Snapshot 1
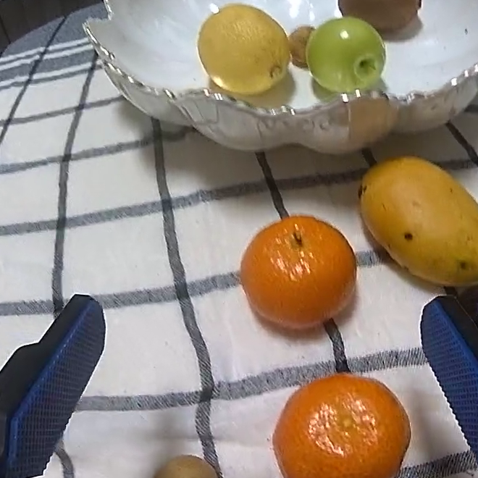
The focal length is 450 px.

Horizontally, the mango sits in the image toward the right.
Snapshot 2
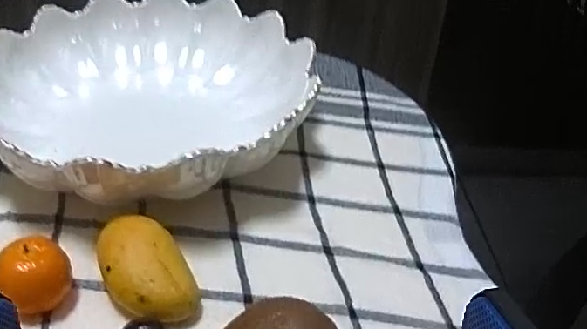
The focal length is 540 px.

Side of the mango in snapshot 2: left.
